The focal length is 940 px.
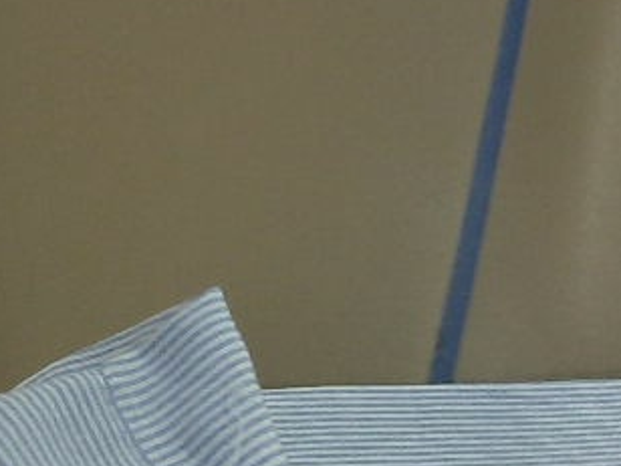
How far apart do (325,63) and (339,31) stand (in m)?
0.019

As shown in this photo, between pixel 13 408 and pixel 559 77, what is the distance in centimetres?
30.6

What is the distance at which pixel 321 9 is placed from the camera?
0.424 m

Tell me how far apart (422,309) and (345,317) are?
0.109 ft

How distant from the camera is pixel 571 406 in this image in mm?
383

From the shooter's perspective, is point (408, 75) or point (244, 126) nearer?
point (244, 126)

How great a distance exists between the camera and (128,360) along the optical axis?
0.936 feet

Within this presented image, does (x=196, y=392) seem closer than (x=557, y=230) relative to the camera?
Yes

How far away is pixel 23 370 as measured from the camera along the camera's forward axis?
31.4 centimetres

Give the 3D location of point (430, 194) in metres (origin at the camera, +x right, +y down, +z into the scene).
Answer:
(0.049, -0.016, 0.403)

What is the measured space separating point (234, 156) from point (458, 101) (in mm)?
110

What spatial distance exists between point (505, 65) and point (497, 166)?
0.178ft

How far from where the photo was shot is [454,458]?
1.168 ft

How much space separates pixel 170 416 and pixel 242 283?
90 mm

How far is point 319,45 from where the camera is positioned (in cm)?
41.6

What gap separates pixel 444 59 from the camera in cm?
43.6

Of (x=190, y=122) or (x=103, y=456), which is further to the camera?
(x=190, y=122)

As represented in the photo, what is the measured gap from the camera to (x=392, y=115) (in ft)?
1.355

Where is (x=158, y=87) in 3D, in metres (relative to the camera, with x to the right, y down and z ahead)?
(-0.062, -0.059, 0.379)

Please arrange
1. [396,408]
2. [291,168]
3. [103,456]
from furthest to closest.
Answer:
[291,168] > [396,408] > [103,456]

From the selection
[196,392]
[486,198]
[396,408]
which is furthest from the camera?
[486,198]

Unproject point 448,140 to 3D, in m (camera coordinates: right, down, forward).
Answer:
(0.059, -0.040, 0.418)

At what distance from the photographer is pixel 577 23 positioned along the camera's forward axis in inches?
18.57
